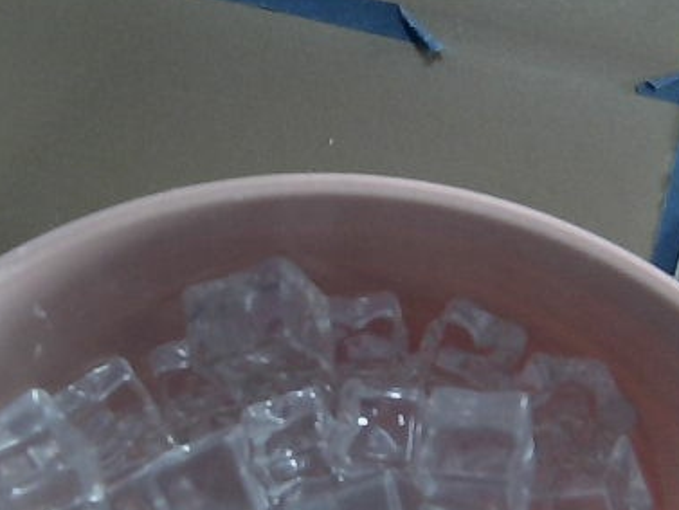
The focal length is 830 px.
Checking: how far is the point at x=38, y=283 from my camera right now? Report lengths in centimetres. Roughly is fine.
14 centimetres

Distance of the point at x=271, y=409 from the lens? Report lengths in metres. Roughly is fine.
0.17 metres

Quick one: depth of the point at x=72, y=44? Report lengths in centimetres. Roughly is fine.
24 centimetres

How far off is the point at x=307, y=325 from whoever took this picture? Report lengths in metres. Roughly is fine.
0.17 metres

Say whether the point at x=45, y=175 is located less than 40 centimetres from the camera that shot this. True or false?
True

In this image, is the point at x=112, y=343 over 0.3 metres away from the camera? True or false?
False

